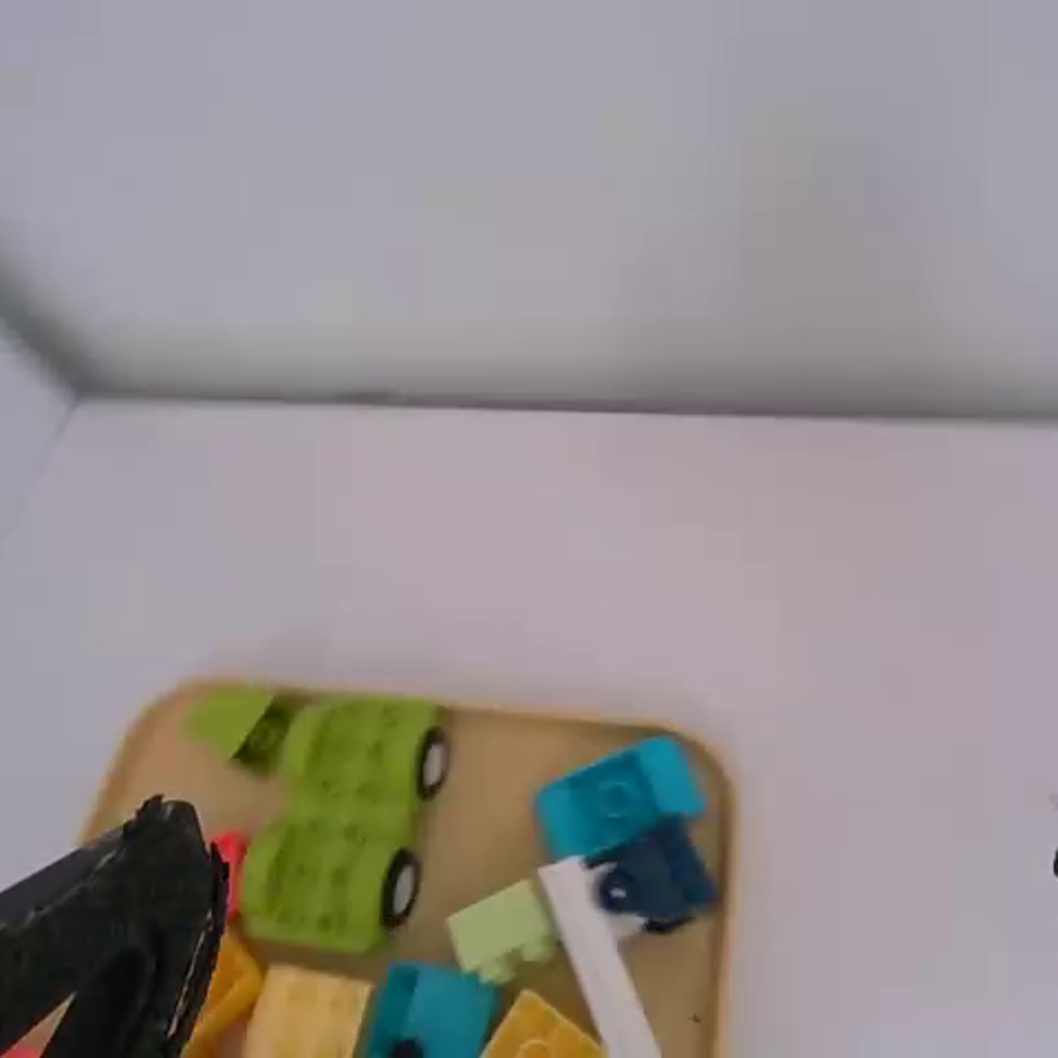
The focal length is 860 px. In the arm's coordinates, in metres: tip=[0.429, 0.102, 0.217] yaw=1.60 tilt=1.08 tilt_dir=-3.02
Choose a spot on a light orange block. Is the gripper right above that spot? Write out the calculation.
Light orange block: pixel (307, 1017)
Where the gripper would land: (752, 1041)
Error right in the picture ≈ -0.153 m
Error up in the picture ≈ 0.007 m
Picture right, in the arm's axes = (cos(yaw), sin(yaw)) = (cos(1.60), sin(1.60)) = (-0.029, 1.000)
Picture up, in the arm's axes = (-sin(yaw), cos(yaw)) = (-1.000, -0.029)
Move = error right * picture right + error up * picture up = -0.153 * (-0.029, 1.000) + 0.007 * (-1.000, -0.029) = (-0.003, -0.153) m
Target = tip + move = (0.429, 0.102) + (-0.003, -0.153) = (0.426, -0.051) m
Distance to move = sqrt((-0.003)^2 + (-0.153)^2) = 0.153 m
Lined up (within 0.02 m)? 0.153 >= 0.02, so no
